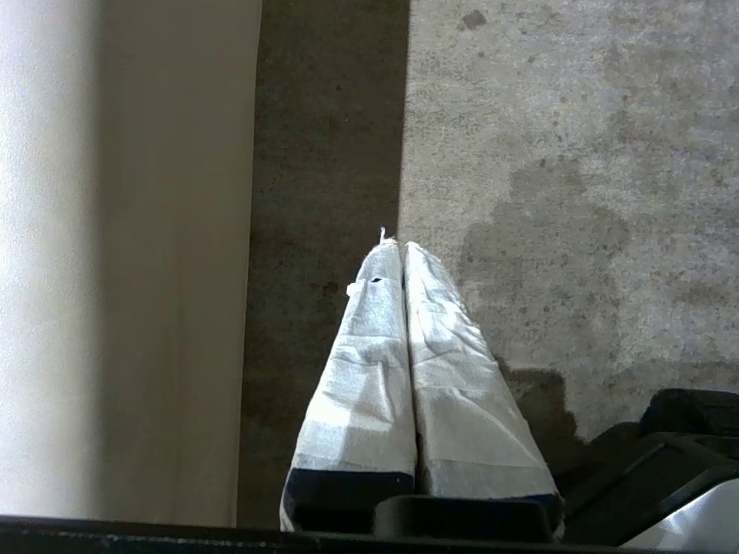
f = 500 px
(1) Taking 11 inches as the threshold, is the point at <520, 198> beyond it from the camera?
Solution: Yes
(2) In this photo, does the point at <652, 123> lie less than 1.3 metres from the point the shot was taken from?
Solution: Yes
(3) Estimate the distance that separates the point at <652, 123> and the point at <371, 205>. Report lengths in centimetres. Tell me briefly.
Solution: The distance of the point at <652, 123> from the point at <371, 205> is about 31.8 centimetres.
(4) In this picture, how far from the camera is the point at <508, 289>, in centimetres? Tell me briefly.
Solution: The camera sees the point at <508, 289> at a depth of 56.4 centimetres.
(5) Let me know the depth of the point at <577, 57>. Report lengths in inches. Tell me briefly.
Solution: The camera sees the point at <577, 57> at a depth of 21.7 inches.
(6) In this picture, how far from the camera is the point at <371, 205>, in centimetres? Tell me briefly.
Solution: The point at <371, 205> sits 55.9 centimetres from the camera.
